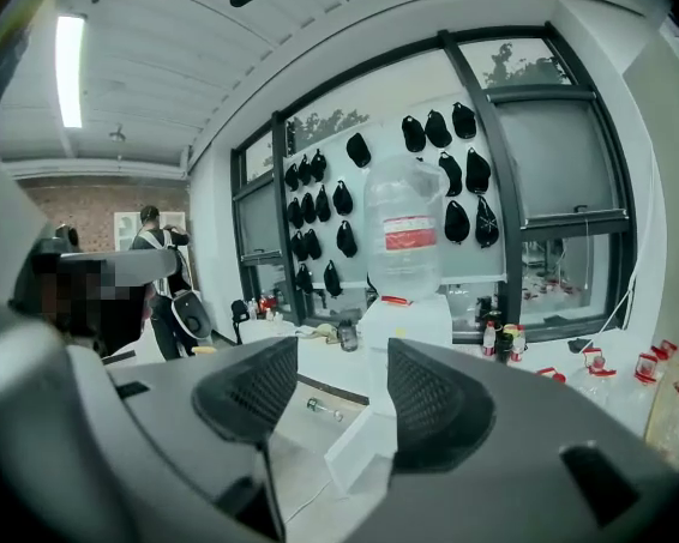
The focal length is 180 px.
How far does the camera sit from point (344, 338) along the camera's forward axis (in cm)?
119.1

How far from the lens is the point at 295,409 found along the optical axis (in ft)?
3.74

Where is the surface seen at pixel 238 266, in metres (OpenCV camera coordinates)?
(-1.279, -0.042, 2.140)

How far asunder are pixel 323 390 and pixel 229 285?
63.98 inches

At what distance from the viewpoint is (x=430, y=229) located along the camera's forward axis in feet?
1.72

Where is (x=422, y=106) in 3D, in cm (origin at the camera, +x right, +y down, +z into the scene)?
(53.8, -106.9, 82.8)

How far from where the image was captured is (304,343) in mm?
1412

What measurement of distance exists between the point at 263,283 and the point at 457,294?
79.82 inches

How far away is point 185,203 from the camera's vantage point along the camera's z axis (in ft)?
7.75

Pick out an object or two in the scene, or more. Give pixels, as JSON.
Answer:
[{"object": "windows", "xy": [552, 155]}]

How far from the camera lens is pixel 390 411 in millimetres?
631

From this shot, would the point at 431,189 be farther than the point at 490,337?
No

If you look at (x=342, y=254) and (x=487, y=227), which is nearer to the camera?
(x=487, y=227)

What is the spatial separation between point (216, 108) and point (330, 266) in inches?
88.89

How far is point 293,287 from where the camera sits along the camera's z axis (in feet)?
5.42

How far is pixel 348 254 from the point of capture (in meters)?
1.33

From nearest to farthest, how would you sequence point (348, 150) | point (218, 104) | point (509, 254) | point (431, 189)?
point (431, 189)
point (509, 254)
point (348, 150)
point (218, 104)

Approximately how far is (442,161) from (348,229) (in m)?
0.78
